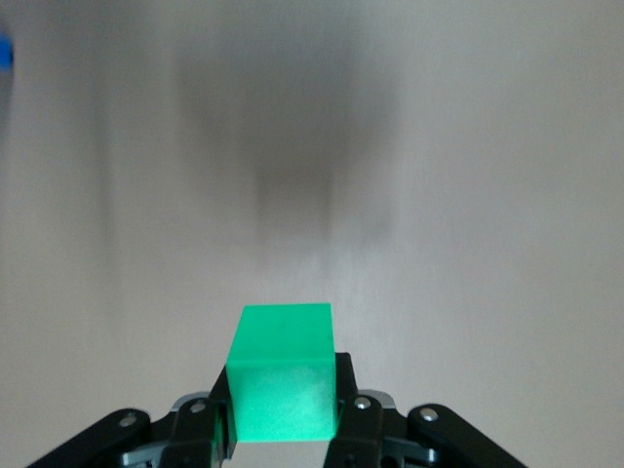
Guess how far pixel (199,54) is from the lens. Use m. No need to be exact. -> 0.25 metres
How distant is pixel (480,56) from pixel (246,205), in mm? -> 180 millimetres
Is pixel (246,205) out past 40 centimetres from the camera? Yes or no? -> no
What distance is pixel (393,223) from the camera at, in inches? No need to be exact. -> 10 inches
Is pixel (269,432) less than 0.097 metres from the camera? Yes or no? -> no
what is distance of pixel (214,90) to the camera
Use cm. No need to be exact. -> 25 centimetres
